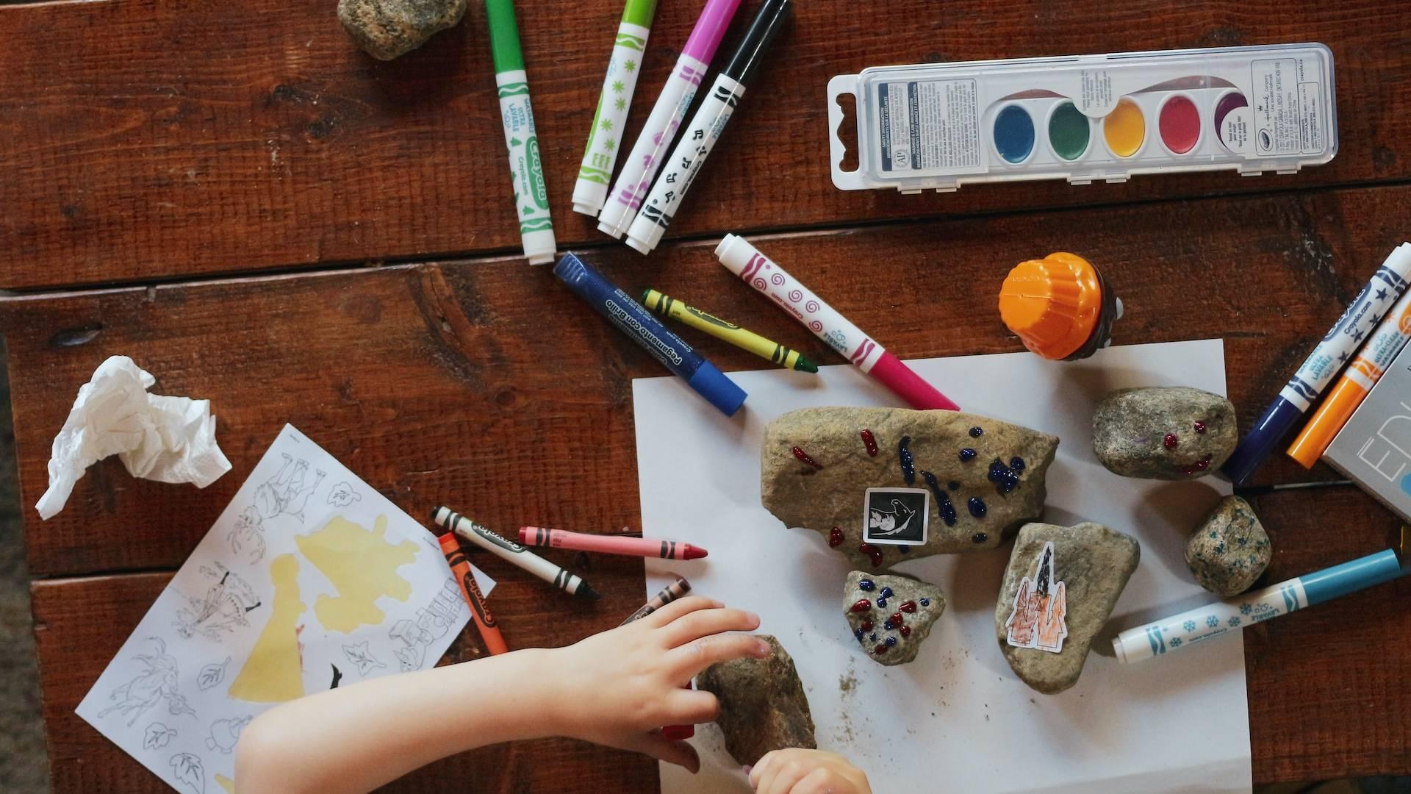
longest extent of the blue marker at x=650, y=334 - 11.6 centimetres
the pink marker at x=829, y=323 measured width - 1.6 centimetres
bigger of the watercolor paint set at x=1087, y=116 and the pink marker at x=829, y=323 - The watercolor paint set
